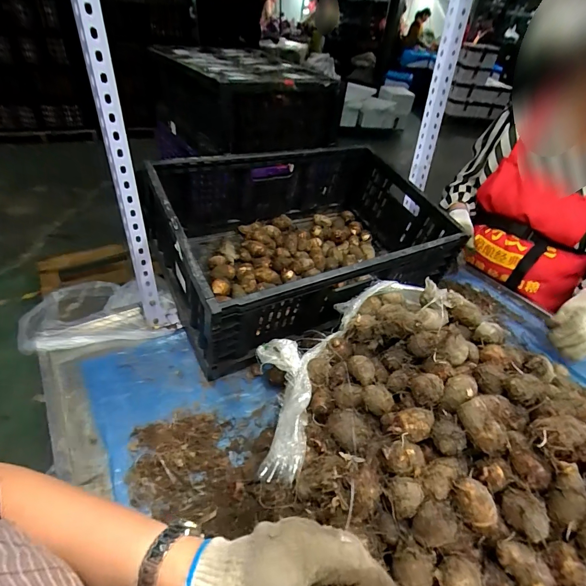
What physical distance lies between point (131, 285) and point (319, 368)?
0.73 m

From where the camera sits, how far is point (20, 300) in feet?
6.75

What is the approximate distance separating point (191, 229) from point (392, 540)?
2.526 feet

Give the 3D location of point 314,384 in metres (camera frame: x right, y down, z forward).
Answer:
(0.032, 0.135, 0.529)

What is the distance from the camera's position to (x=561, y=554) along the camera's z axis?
0.33 metres

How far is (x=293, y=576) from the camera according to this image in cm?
25.5

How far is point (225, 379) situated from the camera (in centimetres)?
69.8

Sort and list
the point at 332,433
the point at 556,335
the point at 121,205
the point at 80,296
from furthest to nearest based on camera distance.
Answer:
the point at 80,296
the point at 556,335
the point at 121,205
the point at 332,433

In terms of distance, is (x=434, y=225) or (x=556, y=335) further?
(x=434, y=225)

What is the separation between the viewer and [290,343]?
0.58 metres

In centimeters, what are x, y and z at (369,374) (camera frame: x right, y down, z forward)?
(10.6, 11.3, 49.5)

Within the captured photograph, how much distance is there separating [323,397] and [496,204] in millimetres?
716

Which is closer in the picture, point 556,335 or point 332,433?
point 332,433

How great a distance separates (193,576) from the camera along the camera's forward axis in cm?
26.3

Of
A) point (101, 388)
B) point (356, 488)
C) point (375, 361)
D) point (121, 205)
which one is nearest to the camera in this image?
point (356, 488)

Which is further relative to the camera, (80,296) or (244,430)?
(80,296)

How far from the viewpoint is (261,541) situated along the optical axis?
0.28m

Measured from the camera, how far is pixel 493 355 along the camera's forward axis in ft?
1.58

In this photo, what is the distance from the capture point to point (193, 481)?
0.54m

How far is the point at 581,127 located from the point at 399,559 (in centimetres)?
99.0

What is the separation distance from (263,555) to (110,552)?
0.406 feet

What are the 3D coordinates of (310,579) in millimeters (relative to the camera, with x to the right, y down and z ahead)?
(13, 213, 266)

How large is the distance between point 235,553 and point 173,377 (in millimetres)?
452
